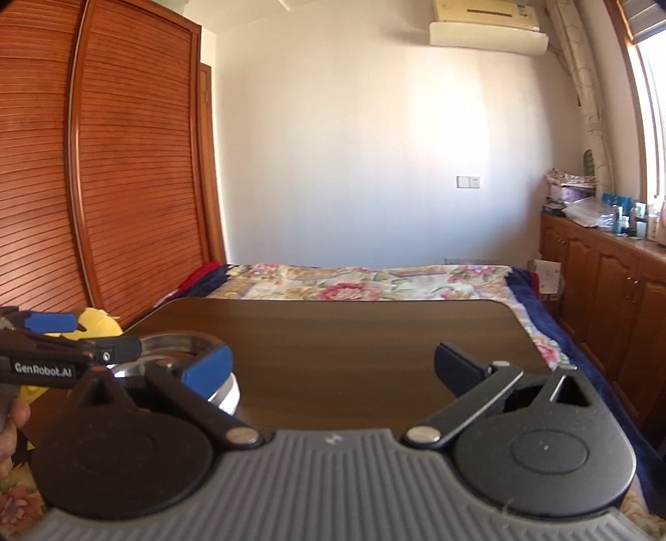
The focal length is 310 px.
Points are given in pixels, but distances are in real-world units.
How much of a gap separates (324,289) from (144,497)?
1.32 metres

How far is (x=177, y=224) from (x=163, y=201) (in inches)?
5.36

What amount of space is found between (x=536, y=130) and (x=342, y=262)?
5.947 feet

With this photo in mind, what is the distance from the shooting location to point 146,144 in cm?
97.8

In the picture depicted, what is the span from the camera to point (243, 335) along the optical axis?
454mm

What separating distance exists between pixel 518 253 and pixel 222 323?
218.1 centimetres

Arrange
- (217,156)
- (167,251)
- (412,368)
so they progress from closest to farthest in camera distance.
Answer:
(412,368) → (167,251) → (217,156)

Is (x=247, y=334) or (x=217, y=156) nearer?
(x=247, y=334)

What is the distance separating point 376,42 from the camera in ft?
5.83

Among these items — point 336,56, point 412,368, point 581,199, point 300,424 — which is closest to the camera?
point 300,424

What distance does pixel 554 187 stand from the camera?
1661mm

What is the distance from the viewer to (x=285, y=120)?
82.58 inches

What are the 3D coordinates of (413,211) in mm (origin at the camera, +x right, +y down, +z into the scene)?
(556, -437, 2109)

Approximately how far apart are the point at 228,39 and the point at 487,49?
2.08 meters

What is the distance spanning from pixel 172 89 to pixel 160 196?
50.4cm

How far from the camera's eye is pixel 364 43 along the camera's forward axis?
5.894ft

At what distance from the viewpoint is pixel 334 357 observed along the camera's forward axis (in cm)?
38.2

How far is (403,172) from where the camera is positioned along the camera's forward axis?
80.48 inches

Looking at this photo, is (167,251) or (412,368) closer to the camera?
(412,368)

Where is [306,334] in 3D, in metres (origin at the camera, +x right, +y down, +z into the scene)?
(-0.041, 0.090, 0.447)

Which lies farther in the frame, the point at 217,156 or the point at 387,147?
the point at 217,156

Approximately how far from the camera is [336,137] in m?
2.06

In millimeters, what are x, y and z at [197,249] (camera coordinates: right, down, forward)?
(-661, -110, 1373)
